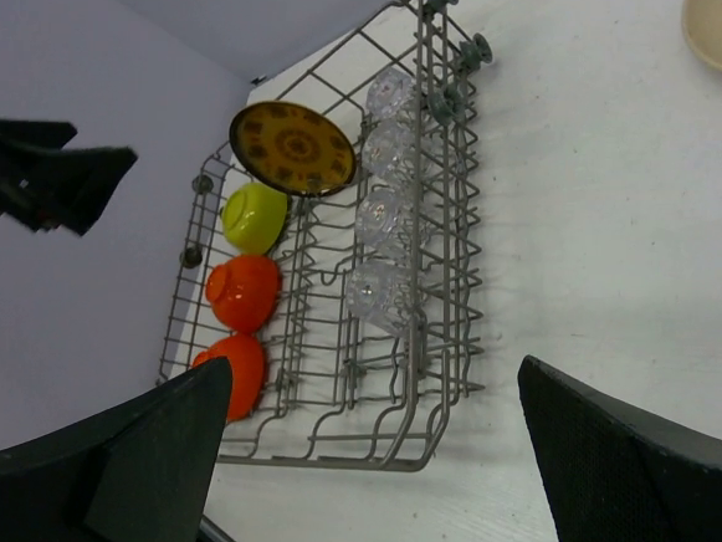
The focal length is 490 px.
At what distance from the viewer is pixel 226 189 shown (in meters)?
0.90

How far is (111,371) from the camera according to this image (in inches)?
32.01

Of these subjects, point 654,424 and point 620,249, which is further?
point 620,249

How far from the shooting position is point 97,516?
77 mm

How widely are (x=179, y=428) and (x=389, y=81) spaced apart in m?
0.41

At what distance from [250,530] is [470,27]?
1.964ft

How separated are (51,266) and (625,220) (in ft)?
2.59

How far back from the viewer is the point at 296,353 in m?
0.57

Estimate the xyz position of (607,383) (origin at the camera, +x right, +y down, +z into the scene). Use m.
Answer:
(0.157, 0.072, 0.303)

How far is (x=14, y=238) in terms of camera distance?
735 mm

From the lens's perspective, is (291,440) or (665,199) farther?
(291,440)

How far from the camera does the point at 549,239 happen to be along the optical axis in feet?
1.21

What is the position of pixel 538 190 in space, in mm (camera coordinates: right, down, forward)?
(142, -64, 388)

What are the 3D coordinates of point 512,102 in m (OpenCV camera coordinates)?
(0.136, -0.151, 0.438)

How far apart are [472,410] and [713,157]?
23.5 centimetres

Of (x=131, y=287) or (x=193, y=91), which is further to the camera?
(x=193, y=91)

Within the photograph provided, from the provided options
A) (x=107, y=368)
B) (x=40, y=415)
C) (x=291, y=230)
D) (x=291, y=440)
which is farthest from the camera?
(x=107, y=368)

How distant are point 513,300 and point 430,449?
0.13 m

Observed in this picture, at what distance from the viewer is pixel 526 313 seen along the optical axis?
0.36 metres

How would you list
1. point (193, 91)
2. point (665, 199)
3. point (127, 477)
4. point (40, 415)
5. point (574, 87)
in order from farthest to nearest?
point (193, 91)
point (40, 415)
point (574, 87)
point (665, 199)
point (127, 477)

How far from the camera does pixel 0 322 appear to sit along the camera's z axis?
2.365ft

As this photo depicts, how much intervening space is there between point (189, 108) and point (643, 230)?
824 mm

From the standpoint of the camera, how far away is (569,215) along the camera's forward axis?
36.0 centimetres
